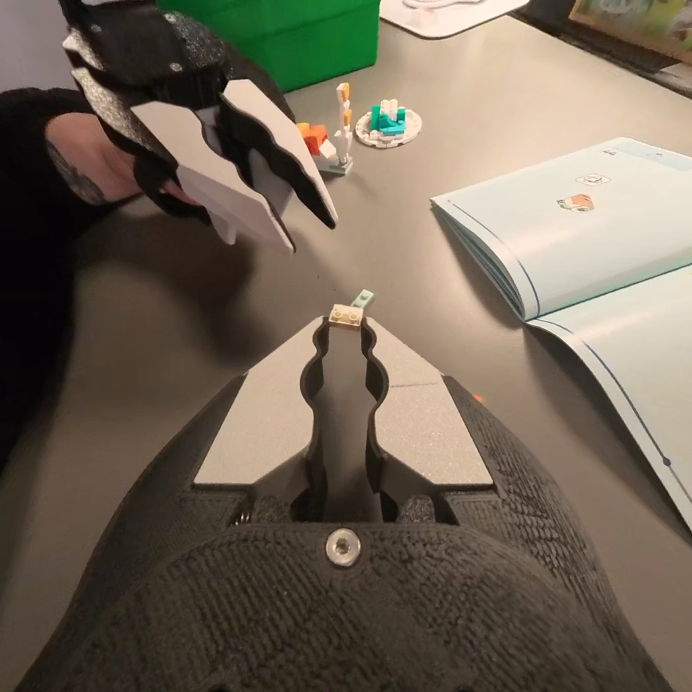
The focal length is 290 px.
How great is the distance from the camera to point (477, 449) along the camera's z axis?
71 mm

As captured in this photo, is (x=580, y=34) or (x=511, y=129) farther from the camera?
(x=580, y=34)

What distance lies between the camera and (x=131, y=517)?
2.30 inches

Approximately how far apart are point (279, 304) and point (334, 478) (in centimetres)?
11.8

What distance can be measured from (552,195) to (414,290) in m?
0.122

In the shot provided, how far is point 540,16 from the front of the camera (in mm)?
364

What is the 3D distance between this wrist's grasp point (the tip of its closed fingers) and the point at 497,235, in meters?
0.120

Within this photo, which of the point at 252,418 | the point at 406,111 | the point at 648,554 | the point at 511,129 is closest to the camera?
the point at 252,418

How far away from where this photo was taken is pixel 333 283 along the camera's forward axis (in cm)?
20.6

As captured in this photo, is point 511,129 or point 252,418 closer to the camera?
point 252,418

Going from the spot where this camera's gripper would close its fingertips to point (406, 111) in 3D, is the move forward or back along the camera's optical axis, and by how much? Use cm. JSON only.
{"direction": "forward", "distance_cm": 13.6}

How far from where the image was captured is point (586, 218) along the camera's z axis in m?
0.187

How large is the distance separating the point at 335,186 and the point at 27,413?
275 mm

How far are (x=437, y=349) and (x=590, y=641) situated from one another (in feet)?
0.460

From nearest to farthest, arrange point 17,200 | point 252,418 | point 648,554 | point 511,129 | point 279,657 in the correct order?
1. point 279,657
2. point 252,418
3. point 648,554
4. point 17,200
5. point 511,129

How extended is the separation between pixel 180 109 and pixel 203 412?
16.0 centimetres

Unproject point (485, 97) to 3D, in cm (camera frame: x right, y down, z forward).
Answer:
(14.2, -25.4, 29.6)

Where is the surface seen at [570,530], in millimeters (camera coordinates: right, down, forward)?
(43, 36, 56)

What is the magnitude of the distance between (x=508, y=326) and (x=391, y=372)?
11.6cm

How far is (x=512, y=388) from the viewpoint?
15.8 cm

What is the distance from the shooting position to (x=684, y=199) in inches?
7.31

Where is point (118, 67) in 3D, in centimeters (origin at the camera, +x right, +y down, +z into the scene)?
(-11.2, -13.7, 14.3)

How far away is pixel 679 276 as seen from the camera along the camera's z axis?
168 millimetres

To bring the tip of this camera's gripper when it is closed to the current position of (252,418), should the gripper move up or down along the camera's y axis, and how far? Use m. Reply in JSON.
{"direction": "down", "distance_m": 0.034}

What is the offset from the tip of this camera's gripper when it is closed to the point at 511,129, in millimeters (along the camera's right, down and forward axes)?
(152, -185, 113)

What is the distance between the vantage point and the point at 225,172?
0.142m
